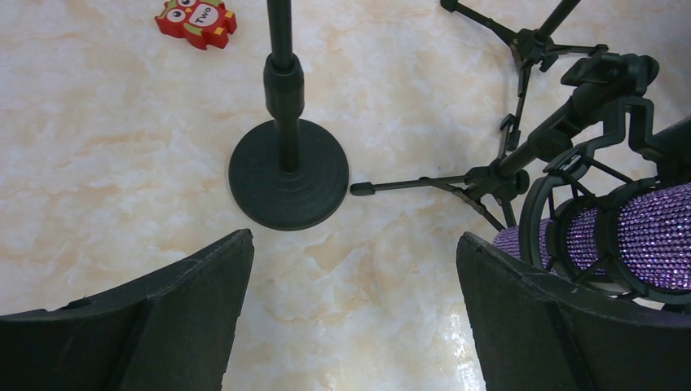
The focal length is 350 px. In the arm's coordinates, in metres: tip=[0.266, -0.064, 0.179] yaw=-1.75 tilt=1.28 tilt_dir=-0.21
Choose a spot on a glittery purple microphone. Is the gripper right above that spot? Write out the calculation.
Glittery purple microphone: pixel (653, 228)
Where the gripper would land: (328, 294)
Gap right in the image ≈ 0.123 m
Gap up in the image ≈ 0.004 m
Image right, in the arm's axes = (cos(yaw), sin(yaw)) = (cos(-1.75), sin(-1.75)) = (-0.178, -0.984)
Image up, in the arm's axes = (-sin(yaw), cos(yaw)) = (0.984, -0.178)
Move = gap right × image right + gap up × image up = 0.123 × (-0.178, -0.984) + 0.004 × (0.984, -0.178) = (-0.018, -0.122) m
Target = tip + move = (0.266, -0.064) + (-0.018, -0.122) = (0.248, -0.186) m
Distance to move = √((-0.018)² + (-0.122)²) = 0.123 m
Lined up (within 0.02 m)? 0.123 ≥ 0.02, so no
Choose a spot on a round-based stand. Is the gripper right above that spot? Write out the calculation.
Round-based stand: pixel (288, 201)
Where the gripper would land: (328, 294)
Gap right in the image ≈ -0.038 m
Gap up in the image ≈ 0.075 m
Image right, in the arm's axes = (cos(yaw), sin(yaw)) = (cos(-1.75), sin(-1.75)) = (-0.178, -0.984)
Image up, in the arm's axes = (-sin(yaw), cos(yaw)) = (0.984, -0.178)
Move = gap right × image right + gap up × image up = -0.038 × (-0.178, -0.984) + 0.075 × (0.984, -0.178) = (0.081, 0.024) m
Target = tip + move = (0.266, -0.064) + (0.081, 0.024) = (0.347, -0.040) m
Distance to move = √(0.081² + 0.024²) = 0.084 m
Lined up (within 0.02 m)? 0.084 ≥ 0.02, so no
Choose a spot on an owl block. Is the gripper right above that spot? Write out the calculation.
Owl block: pixel (197, 20)
Where the gripper would land: (328, 294)
Gap right in the image ≈ -0.146 m
Gap up in the image ≈ 0.265 m
Image right, in the arm's axes = (cos(yaw), sin(yaw)) = (cos(-1.75), sin(-1.75)) = (-0.178, -0.984)
Image up, in the arm's axes = (-sin(yaw), cos(yaw)) = (0.984, -0.178)
Move = gap right × image right + gap up × image up = -0.146 × (-0.178, -0.984) + 0.265 × (0.984, -0.178) = (0.287, 0.096) m
Target = tip + move = (0.266, -0.064) + (0.287, 0.096) = (0.553, 0.032) m
Distance to move = √(0.287² + 0.096²) = 0.303 m
Lined up (within 0.02 m)? 0.303 ≥ 0.02, so no
